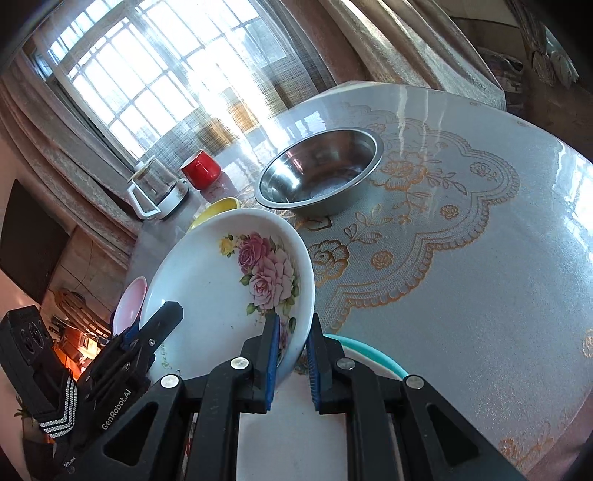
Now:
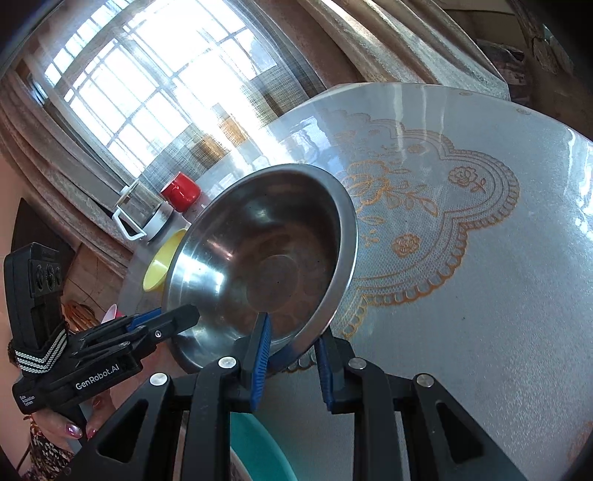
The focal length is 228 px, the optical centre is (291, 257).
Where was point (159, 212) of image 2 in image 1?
[176, 189]
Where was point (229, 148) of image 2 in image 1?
[237, 134]
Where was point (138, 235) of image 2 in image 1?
[152, 212]
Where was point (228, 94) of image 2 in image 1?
[240, 81]
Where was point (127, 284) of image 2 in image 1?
[138, 263]
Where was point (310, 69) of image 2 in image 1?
[322, 63]
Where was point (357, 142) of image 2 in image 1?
[390, 135]
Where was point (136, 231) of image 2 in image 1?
[150, 208]
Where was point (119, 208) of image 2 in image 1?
[133, 183]
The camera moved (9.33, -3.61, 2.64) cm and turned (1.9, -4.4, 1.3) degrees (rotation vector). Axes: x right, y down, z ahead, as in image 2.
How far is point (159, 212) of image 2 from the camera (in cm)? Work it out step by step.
In image 1: (176, 189)
Lens distortion: too large to triangulate
Estimated depth ≈ 57.1 cm
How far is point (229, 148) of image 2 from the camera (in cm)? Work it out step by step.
In image 1: (237, 134)
Lens distortion: too large to triangulate
Estimated depth ≈ 94.5 cm
